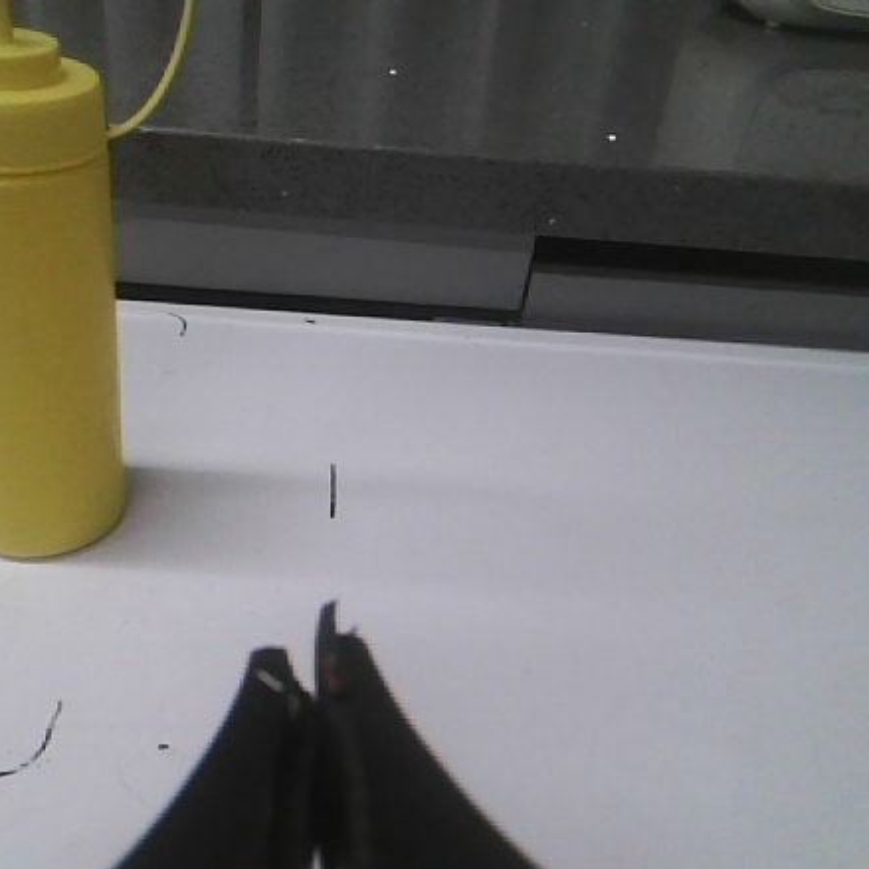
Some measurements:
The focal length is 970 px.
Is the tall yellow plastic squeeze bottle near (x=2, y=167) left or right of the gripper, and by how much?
9 cm left.
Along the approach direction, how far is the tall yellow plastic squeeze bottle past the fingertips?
18 cm.
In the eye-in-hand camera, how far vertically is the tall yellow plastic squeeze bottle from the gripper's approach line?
5 cm up.
